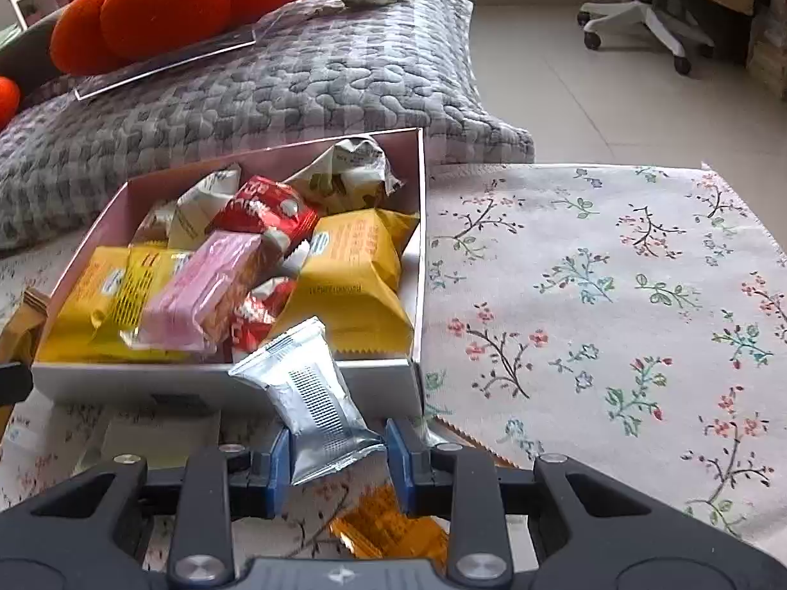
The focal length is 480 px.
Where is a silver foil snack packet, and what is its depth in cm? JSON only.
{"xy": [308, 395], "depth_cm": 13.6}
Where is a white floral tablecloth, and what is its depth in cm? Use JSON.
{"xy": [632, 299], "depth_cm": 24.2}
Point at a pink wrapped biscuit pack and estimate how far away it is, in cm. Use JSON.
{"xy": [209, 286], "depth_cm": 22.8}
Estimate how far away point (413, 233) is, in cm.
29.5
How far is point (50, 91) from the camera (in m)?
0.658
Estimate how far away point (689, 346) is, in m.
0.213
